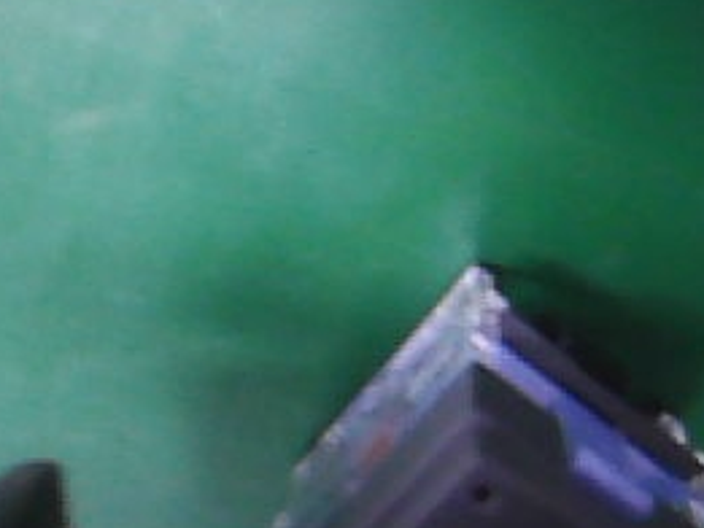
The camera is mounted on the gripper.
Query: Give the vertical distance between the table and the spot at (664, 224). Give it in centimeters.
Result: 0.0
